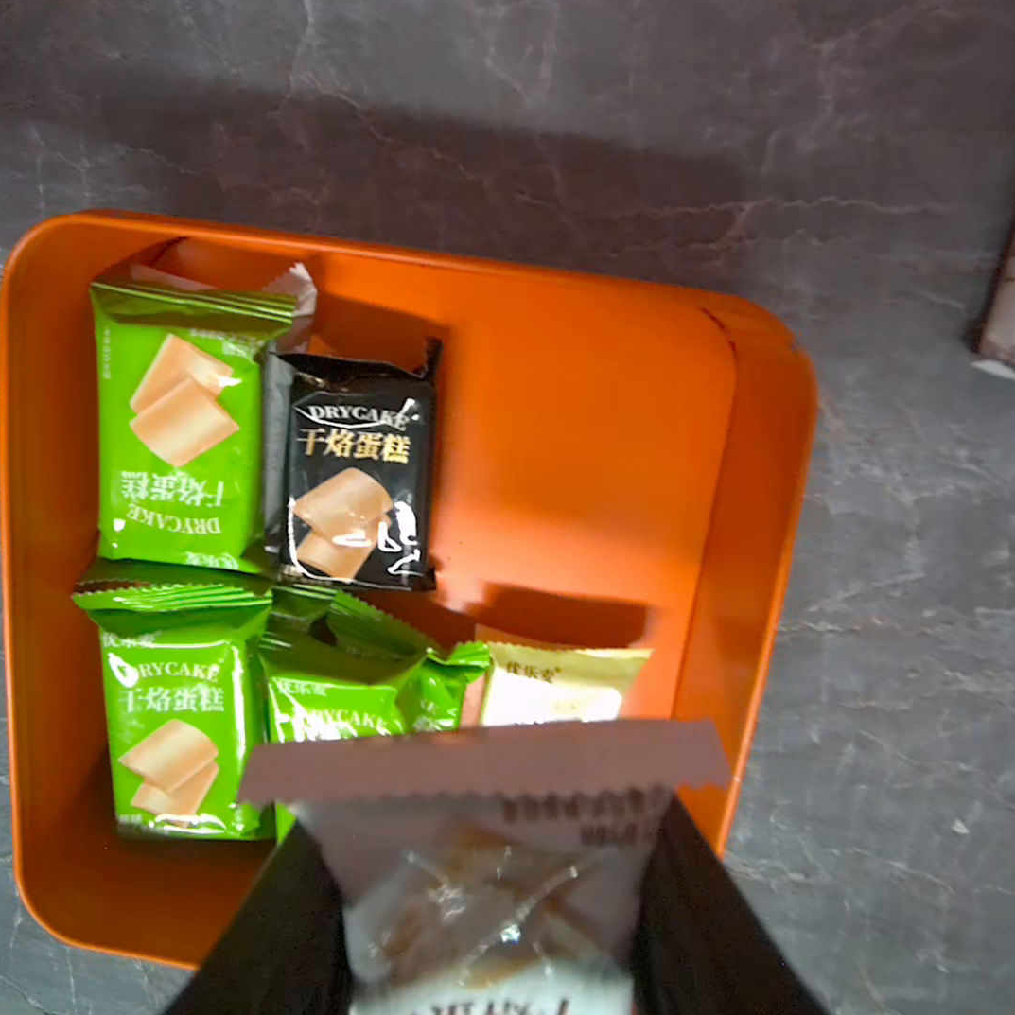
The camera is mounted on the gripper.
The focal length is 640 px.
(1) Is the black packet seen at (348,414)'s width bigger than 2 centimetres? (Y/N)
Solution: Y
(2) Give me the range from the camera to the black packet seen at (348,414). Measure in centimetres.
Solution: 18.2 centimetres
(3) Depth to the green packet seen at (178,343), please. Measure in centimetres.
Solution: 17.0 centimetres
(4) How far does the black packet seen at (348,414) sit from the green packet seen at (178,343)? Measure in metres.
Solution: 0.048 metres
